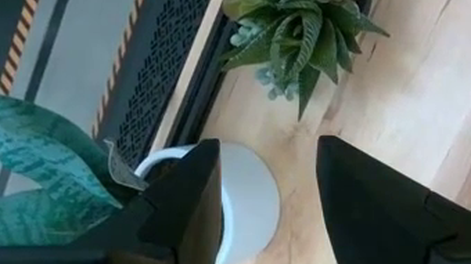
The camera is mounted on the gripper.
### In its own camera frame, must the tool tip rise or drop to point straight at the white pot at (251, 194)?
down

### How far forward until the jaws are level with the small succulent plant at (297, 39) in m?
0.149 m

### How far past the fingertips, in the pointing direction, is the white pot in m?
0.183 m

